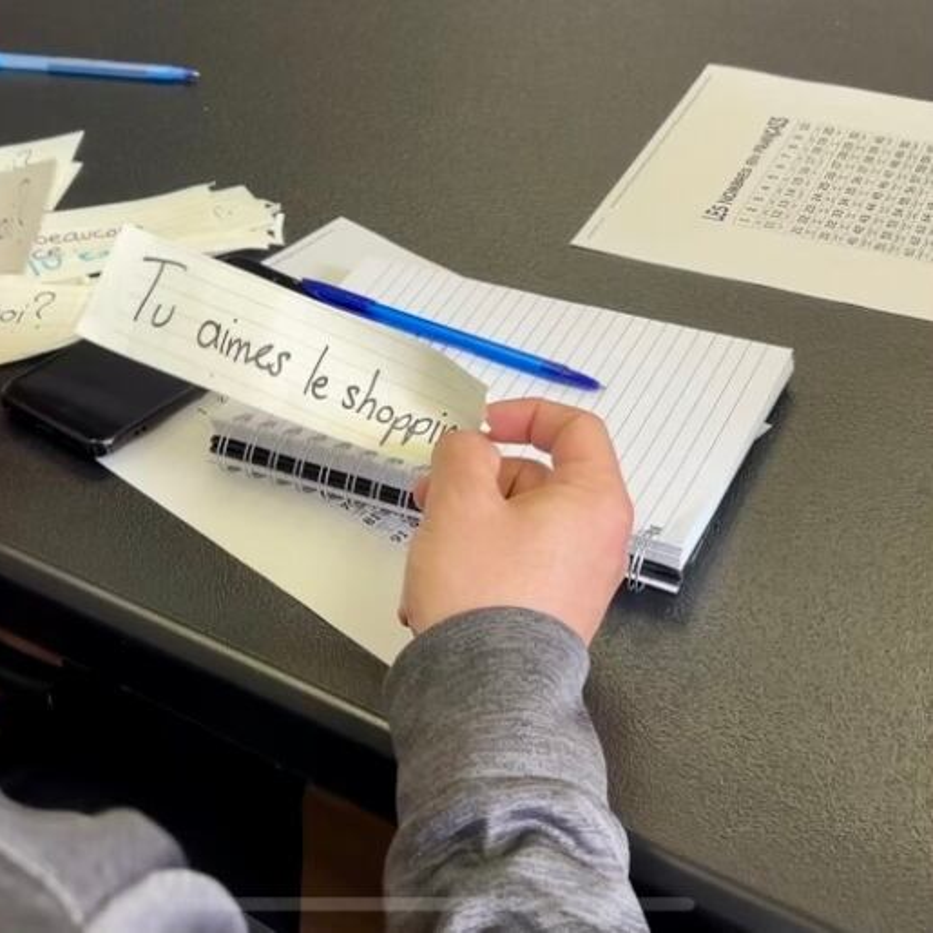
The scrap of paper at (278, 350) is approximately 4.0 cm in width.
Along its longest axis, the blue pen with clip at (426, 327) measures 14.2 cm.
